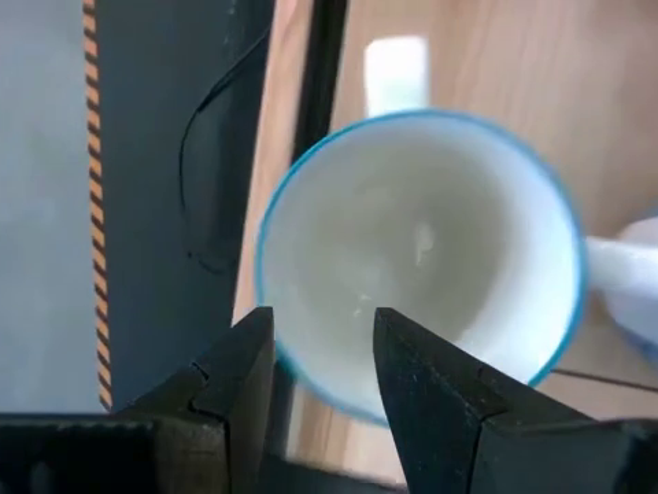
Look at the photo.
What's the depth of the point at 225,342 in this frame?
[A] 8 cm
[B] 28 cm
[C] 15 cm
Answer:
A
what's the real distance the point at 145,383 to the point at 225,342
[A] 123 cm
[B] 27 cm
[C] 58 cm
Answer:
A
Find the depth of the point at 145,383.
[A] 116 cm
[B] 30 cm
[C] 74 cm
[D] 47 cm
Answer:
A
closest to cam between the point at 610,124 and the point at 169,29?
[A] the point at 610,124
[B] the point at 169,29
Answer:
A
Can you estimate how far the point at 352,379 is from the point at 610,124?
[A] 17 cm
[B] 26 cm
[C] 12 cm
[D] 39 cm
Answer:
A
